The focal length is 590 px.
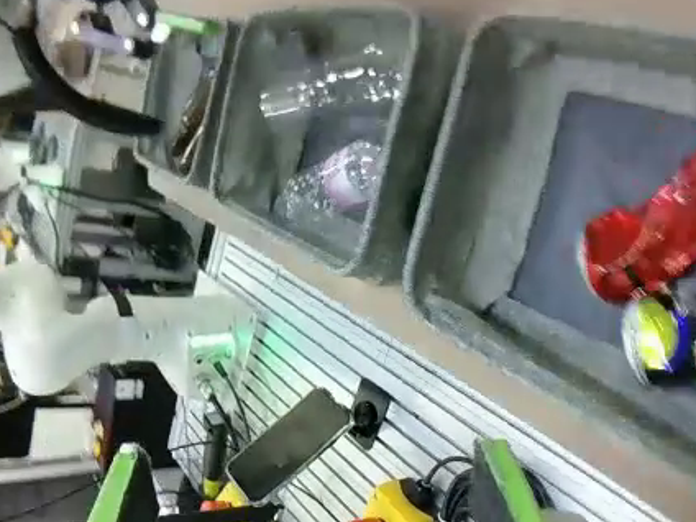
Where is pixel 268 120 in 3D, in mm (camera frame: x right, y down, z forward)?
(-88, -160, 658)

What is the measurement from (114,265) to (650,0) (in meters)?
2.27

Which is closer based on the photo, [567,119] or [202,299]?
[567,119]

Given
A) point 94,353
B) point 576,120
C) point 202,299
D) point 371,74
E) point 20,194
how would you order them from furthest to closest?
point 20,194 → point 202,299 → point 94,353 → point 371,74 → point 576,120

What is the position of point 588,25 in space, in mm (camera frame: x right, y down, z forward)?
(147, -143, 322)

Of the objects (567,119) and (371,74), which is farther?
(371,74)

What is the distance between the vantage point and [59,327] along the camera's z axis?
0.82 m

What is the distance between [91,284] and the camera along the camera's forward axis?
224.8cm

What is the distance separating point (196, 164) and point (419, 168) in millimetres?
340

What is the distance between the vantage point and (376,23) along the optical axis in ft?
1.64

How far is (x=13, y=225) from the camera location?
248.5cm

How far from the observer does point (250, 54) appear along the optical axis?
2.072 feet

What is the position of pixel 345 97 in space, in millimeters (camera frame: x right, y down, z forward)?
(-1, -175, 620)

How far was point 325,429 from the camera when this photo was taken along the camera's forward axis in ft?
2.28

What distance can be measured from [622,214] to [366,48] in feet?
1.07

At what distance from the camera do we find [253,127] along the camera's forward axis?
2.142 ft

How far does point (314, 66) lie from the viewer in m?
0.64

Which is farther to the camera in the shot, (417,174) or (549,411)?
(417,174)

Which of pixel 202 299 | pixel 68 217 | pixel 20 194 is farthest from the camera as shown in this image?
pixel 20 194

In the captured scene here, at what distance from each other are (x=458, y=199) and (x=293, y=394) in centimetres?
53.4

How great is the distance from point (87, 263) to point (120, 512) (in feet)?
7.70

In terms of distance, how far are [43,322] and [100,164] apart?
1866mm

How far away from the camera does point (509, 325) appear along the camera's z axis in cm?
42.7
